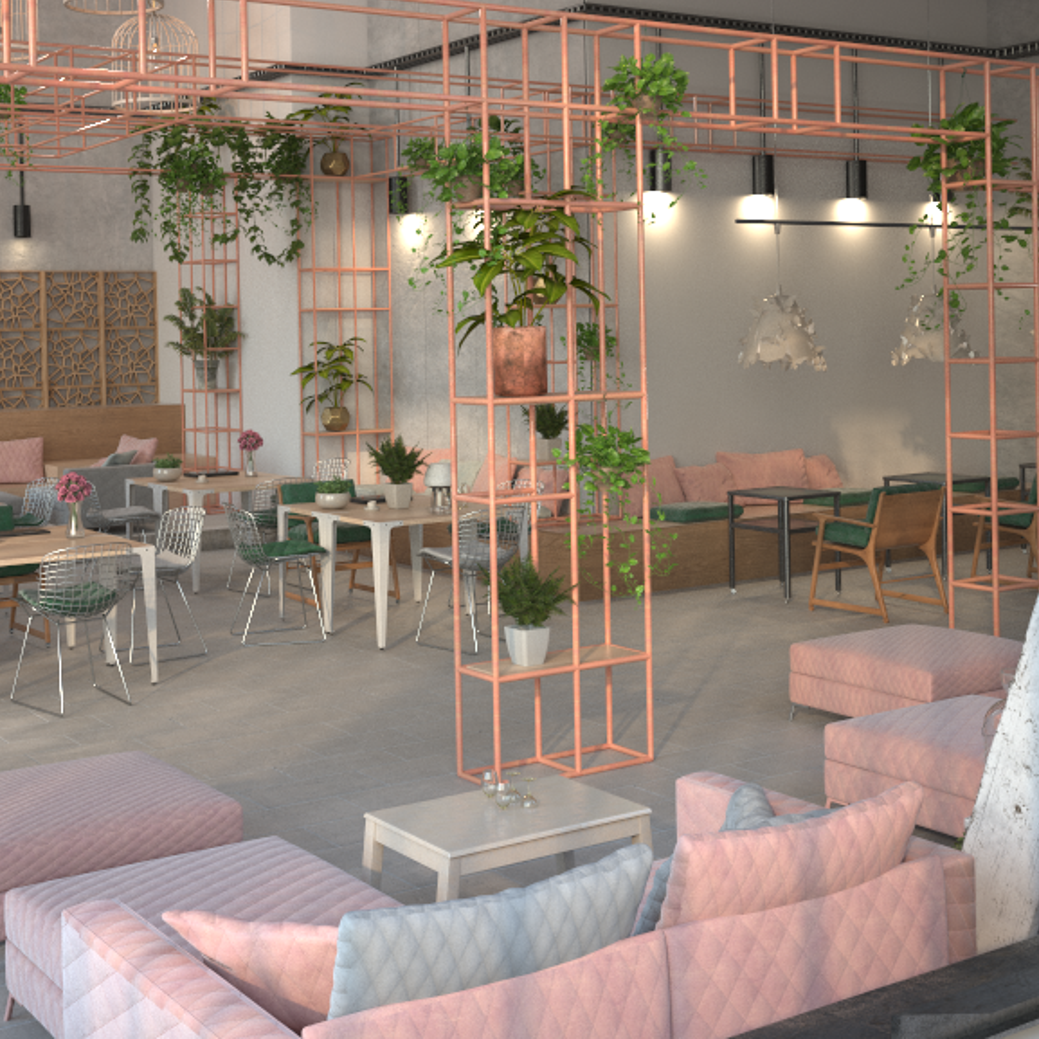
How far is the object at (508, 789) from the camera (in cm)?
549.2
